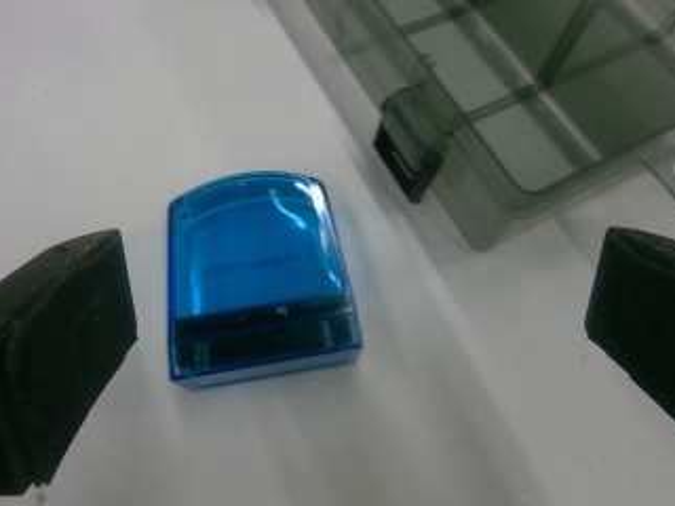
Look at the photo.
Query: Which is nearer to the camera, would you say: the small translucent blue case @ [260, 279] or the point at [673, 281]?
Result: the point at [673, 281]
Query: Tell me the distance from the camera to the point at [433, 376]. A rough figure will do.
Result: around 14 cm
Query: Quick one: depth of the point at [184, 256]? A rough figure will do.
Result: around 13 cm
Query: Let me know the depth of the point at [302, 370]. A rough figure will do.
Result: around 13 cm
Query: Who is nearer to the camera, the point at [131, 41] or the point at [43, 228]?
Result: the point at [43, 228]
Query: From the camera, how far is the point at [439, 456]? A rough figure will do.
Result: around 13 cm
